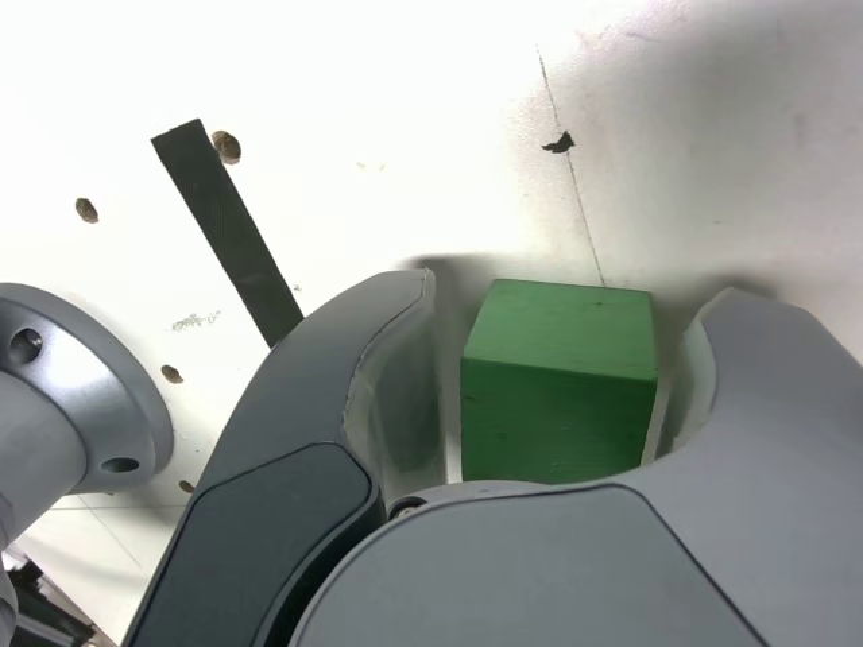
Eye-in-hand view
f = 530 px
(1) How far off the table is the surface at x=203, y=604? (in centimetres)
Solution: Roughly 10 cm.
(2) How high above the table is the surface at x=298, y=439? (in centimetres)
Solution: Roughly 8 cm.
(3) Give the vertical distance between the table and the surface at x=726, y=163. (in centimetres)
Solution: Roughly 0 cm.
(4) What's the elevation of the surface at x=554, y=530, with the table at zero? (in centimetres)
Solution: Roughly 9 cm.
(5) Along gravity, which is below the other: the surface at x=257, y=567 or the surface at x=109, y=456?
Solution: The surface at x=109, y=456.
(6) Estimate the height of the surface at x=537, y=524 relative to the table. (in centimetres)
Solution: Roughly 9 cm.
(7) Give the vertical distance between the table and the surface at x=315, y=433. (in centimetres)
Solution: Roughly 8 cm.
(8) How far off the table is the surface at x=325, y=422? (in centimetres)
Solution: Roughly 8 cm.
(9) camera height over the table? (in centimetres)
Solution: Roughly 13 cm.
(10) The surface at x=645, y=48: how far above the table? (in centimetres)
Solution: Roughly 0 cm.
